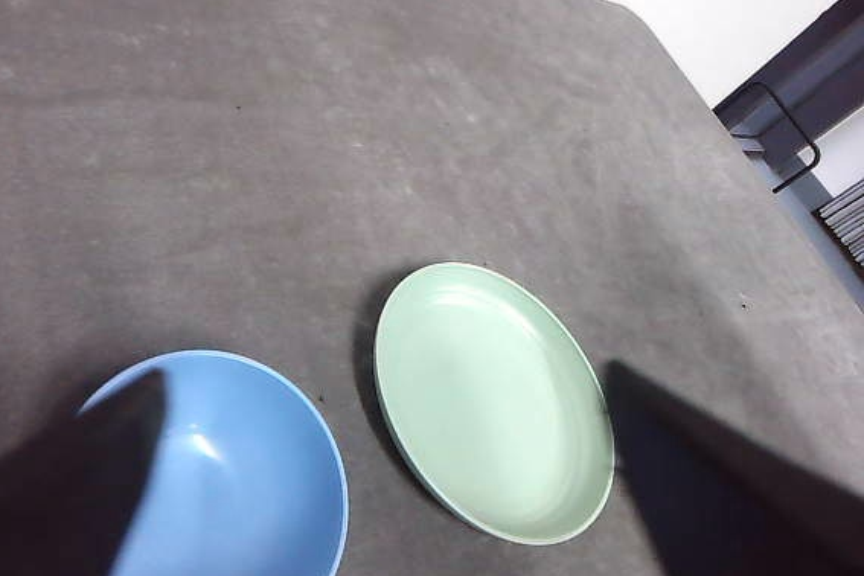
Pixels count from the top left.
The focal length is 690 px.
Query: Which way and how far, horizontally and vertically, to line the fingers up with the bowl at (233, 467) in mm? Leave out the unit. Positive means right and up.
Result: [-82, -179]
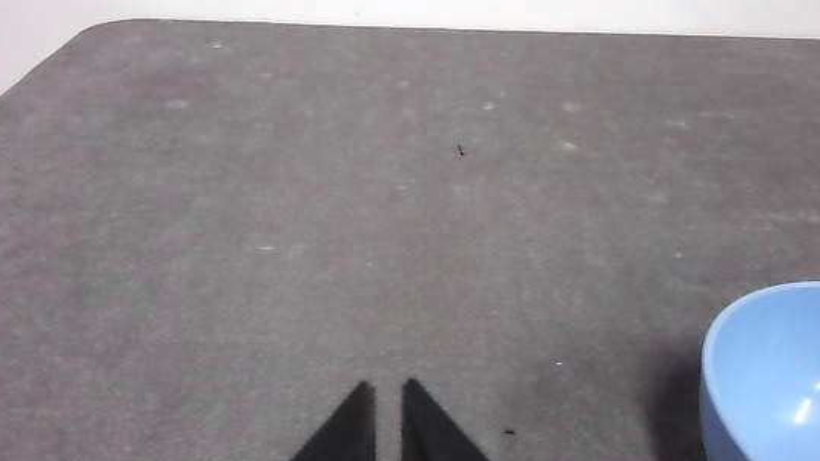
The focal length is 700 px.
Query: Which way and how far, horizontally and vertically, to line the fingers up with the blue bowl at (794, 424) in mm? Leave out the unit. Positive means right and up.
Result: [+154, -92]
